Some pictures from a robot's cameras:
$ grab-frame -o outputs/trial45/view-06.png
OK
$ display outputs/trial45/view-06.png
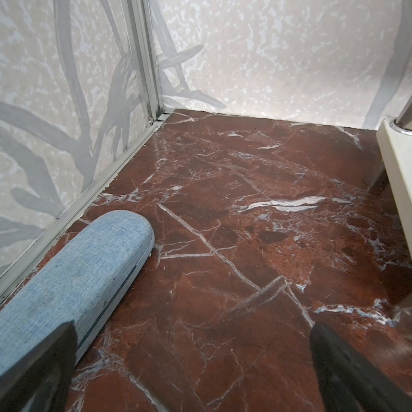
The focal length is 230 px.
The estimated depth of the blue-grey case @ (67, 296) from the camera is 15.9 cm.
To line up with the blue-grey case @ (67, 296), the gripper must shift left.
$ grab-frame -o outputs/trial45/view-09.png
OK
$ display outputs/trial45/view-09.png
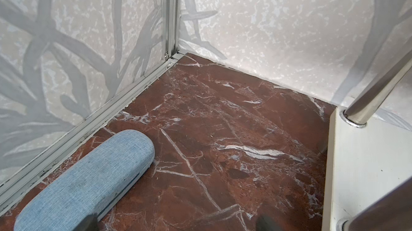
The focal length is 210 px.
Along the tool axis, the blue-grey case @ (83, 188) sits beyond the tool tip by 9.9 cm.
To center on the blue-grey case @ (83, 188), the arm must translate left.
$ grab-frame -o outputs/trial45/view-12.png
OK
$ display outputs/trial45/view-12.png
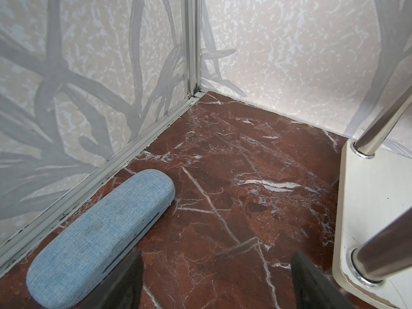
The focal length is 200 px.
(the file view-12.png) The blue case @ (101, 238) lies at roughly 19.7 cm from the camera.
